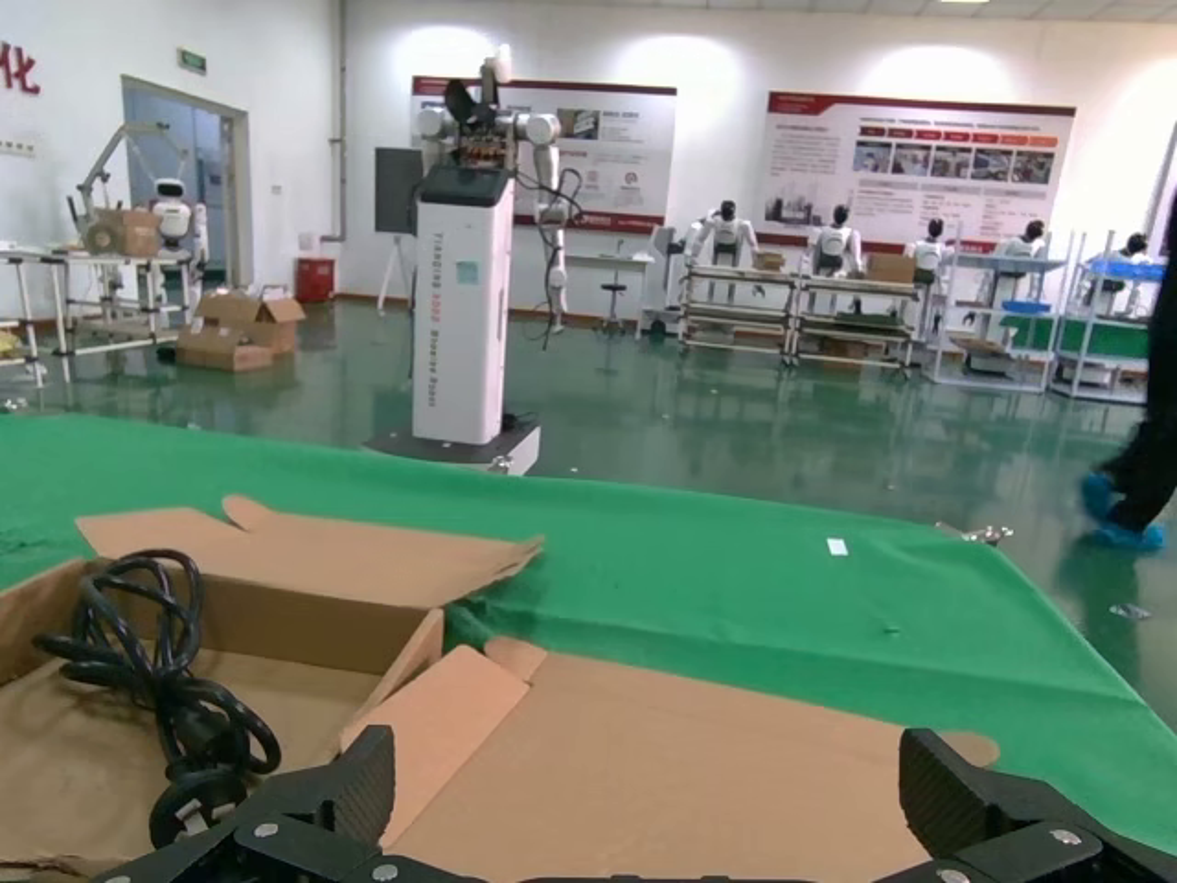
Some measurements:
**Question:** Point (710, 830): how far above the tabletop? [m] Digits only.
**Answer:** 0.023

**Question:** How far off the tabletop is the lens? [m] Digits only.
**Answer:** 0.276

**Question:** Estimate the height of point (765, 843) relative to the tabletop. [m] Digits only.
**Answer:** 0.022

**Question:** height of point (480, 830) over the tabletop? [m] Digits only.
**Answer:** 0.030

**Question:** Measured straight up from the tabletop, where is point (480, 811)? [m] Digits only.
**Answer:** 0.028

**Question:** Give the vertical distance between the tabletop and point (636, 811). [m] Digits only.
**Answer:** 0.023

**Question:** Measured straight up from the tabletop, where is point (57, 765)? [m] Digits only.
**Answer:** 0.000

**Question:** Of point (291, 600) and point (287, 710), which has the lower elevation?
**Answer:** point (287, 710)

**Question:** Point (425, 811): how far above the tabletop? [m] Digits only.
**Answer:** 0.031

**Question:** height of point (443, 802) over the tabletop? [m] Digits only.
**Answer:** 0.028

